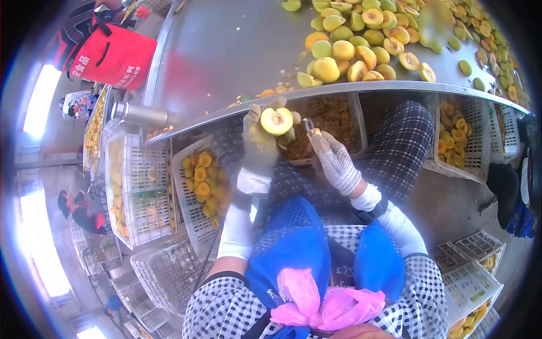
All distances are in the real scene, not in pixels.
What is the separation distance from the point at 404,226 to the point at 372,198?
10.0 cm

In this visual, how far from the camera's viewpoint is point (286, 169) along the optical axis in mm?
464

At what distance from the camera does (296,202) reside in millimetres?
307

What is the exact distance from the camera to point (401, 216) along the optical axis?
28.0cm

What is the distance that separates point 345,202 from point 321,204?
0.058 metres

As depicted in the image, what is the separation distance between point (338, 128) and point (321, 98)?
5.61 inches

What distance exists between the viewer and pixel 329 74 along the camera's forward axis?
0.332 metres

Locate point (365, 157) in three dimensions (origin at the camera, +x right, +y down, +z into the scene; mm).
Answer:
(206, -37, 373)

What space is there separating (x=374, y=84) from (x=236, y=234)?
44.2cm

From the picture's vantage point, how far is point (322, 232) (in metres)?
0.251

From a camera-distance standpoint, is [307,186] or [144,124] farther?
[144,124]

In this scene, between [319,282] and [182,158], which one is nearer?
[319,282]

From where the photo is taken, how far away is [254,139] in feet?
1.013

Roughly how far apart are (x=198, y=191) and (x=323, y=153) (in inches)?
26.86

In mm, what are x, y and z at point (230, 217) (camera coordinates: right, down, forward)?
(-103, 94, 352)

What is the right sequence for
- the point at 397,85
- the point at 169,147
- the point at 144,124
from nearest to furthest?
the point at 397,85 → the point at 144,124 → the point at 169,147

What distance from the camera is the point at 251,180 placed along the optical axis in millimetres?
333

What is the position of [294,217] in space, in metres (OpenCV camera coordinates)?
(0.027, 0.072, 0.282)

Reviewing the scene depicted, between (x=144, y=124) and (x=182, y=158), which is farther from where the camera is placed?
(x=182, y=158)

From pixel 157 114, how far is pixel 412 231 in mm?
908

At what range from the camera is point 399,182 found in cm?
31.1

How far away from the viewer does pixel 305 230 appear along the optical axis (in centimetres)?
25.9

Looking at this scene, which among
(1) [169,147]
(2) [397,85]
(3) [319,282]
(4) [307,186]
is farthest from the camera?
(1) [169,147]
